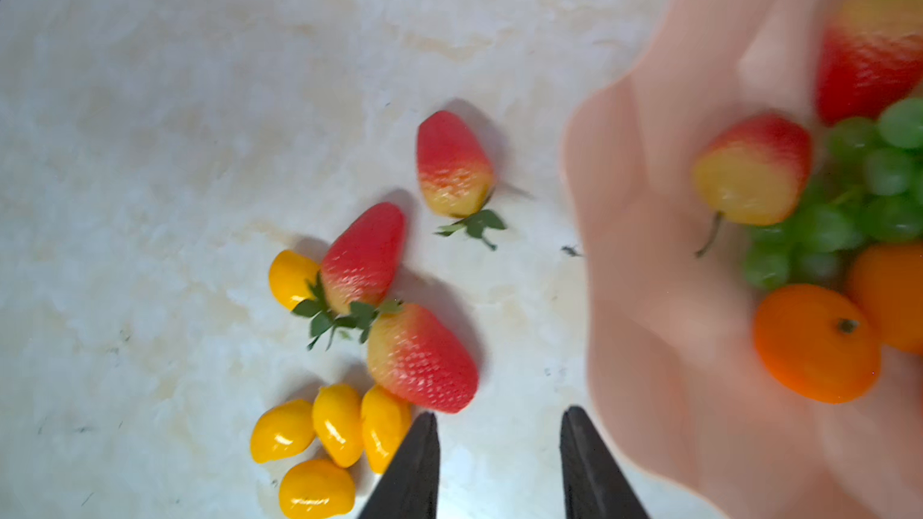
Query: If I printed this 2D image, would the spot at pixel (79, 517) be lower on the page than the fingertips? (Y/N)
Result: Y
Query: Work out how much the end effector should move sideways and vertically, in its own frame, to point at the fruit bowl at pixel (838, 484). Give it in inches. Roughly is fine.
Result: right: 5 inches, down: 3 inches
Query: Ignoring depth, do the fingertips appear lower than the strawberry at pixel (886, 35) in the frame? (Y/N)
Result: Y
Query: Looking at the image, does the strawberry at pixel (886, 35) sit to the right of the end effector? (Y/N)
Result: Y
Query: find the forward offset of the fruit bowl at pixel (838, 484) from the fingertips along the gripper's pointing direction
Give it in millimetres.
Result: ~31 millimetres
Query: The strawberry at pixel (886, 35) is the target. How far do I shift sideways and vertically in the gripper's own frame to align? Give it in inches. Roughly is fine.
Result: right: 6 inches, up: 3 inches
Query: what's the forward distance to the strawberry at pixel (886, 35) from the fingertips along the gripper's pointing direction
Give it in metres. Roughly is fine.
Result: ~0.10 metres
